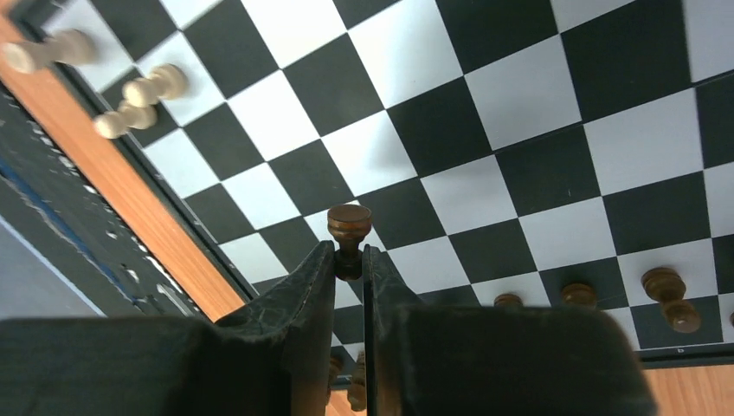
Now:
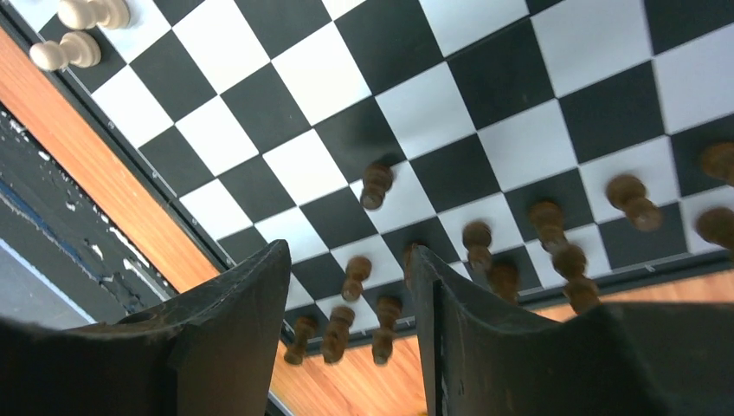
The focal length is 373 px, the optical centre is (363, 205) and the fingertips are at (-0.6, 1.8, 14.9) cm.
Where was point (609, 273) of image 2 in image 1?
[637, 350]
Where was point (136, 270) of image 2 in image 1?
[168, 295]
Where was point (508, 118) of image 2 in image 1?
[551, 209]
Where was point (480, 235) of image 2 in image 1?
[512, 304]
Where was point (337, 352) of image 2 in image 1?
[362, 399]
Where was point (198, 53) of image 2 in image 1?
[250, 125]
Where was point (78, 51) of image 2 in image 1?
[136, 117]
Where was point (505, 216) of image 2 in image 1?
[539, 291]
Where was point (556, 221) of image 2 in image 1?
[589, 301]
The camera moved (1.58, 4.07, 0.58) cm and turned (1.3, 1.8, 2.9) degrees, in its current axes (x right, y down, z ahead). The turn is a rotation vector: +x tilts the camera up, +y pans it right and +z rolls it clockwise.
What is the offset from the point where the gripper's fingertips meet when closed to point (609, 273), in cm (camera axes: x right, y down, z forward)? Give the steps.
Same point in image 1: (637, 350)
Lens distortion: small
Without the rotation = (637, 350) rotated by (-1.3, -1.8, -2.9) degrees = (629, 343)
Disparity in y = 343 - 273 = 70 px
Pixels from centre = 343 - 205 = 138 px
Depth = (focal length · move down - pixels from centre · move ahead) / disparity = (373 · 4.07 - 138 · 0.58) / 70 = (1518.11 - 80.04) / 70 = 1438.07 / 70 = 20.5 cm
Right of the camera ≈ 13.7 cm
Down from the camera ≈ 3.8 cm
Offset = (right, down, depth) - fingertips = (13.7, 3.8, 20.5) - (-0.6, 1.8, 14.9) = (14.3, 2.0, 5.6) cm
Is that point where the fingertips would close? no
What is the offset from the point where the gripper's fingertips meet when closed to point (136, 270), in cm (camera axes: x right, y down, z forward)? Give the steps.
Same point in image 1: (168, 295)
Lens distortion: small
Without the rotation = (168, 295) rotated by (-1.3, -1.8, -2.9) degrees = (157, 316)
Disparity in y = 316 - 270 = 46 px
Pixels from centre = 316 - 205 = 111 px
Depth = (focal length · move down - pixels from centre · move ahead) / disparity = (373 · 4.07 - 111 · 0.58) / 46 = (1518.11 - 64.38) / 46 = 1453.73 / 46 = 31.6 cm
Right of the camera ≈ -19.4 cm
Down from the camera ≈ 5.6 cm
Offset = (right, down, depth) - fingertips = (-19.4, 5.6, 31.6) - (-0.6, 1.8, 14.9) = (-18.8, 3.8, 16.7) cm
Is that point where the fingertips would close? no
